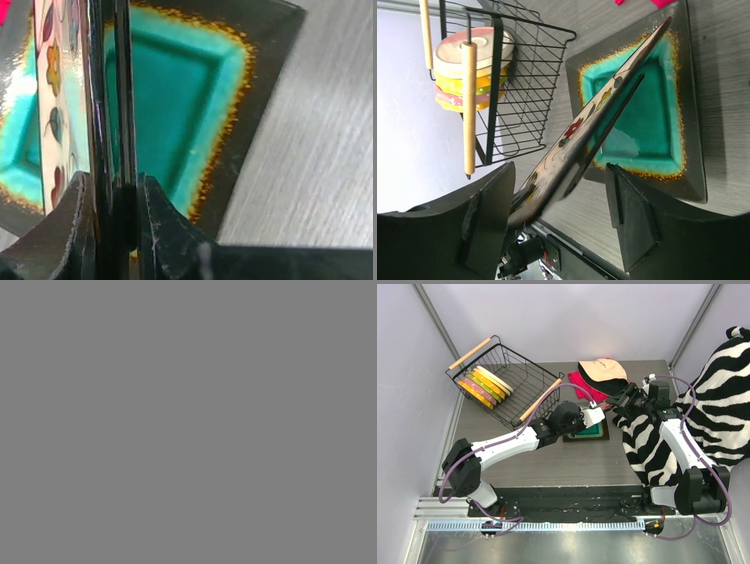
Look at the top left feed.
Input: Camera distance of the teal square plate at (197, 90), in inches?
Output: Close to 11.4 inches.
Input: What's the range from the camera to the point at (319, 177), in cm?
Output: Approximately 29.3 centimeters.
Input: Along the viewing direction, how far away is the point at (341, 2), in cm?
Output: Looks like 29.9 centimeters.
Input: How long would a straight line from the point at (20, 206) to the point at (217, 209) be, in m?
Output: Just about 0.143 meters.
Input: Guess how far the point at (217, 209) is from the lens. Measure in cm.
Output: It's 26.8 centimeters away.
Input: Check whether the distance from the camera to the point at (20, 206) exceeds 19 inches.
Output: no
